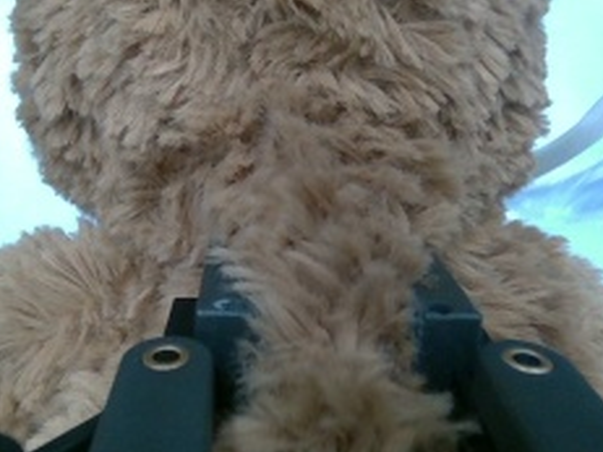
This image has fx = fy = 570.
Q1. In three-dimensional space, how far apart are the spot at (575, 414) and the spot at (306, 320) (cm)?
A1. 3.6 cm

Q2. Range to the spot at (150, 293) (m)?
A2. 0.113 m

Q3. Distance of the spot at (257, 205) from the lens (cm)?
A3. 9.3 cm

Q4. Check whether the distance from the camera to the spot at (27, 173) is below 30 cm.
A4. Yes

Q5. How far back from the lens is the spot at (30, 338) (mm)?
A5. 108 mm

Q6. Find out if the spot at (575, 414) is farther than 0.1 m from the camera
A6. No

